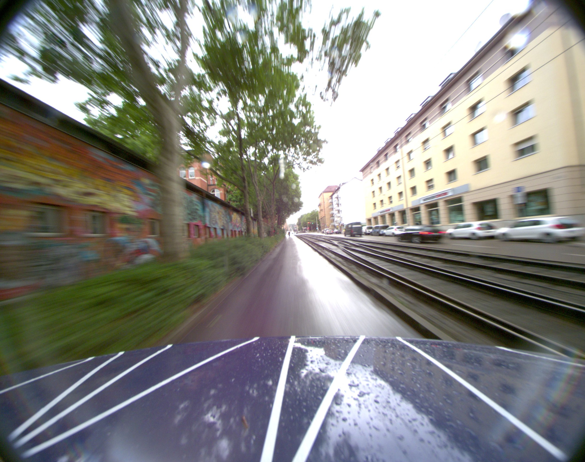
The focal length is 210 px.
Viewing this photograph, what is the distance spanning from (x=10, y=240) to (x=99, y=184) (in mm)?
3047

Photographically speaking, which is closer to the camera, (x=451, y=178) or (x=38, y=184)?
(x=38, y=184)

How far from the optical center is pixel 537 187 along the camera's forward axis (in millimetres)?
15800

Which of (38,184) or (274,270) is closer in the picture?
(38,184)

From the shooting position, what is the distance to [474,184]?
21.2 metres

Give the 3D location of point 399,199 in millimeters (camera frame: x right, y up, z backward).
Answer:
(18616, 5883, -36168)

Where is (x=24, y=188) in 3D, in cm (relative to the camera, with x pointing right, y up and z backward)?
(-675, 112, -515)

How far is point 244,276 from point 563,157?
22.7 metres

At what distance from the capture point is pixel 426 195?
28780 millimetres

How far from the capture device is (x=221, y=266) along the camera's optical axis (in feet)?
21.8

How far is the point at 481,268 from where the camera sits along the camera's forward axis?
21.4 ft

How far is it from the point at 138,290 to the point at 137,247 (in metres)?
6.62

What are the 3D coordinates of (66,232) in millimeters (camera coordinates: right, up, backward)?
(-6696, 15, -6051)

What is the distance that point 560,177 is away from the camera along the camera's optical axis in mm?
14443

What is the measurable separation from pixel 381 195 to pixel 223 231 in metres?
35.0

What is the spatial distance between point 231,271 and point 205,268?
3.30ft

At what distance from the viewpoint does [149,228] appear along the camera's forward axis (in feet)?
33.7

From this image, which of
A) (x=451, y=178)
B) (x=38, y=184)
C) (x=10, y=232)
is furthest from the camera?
(x=451, y=178)

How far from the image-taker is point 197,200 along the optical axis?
48.4 ft

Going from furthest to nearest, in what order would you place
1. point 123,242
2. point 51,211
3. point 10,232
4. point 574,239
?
point 574,239
point 123,242
point 51,211
point 10,232

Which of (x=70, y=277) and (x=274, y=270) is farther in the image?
(x=274, y=270)

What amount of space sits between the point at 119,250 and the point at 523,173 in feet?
90.2

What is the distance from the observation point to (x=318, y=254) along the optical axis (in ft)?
45.9
